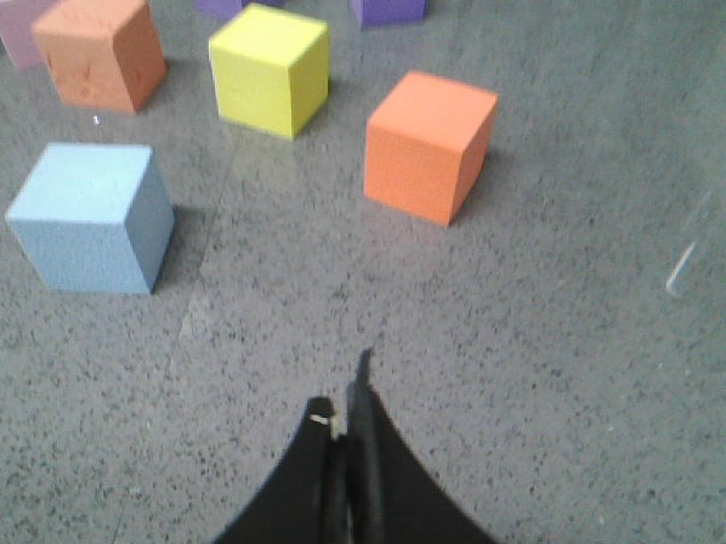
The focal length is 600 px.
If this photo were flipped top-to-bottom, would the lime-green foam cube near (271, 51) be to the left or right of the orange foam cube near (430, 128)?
left
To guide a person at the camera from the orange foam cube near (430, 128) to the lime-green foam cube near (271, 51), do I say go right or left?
left
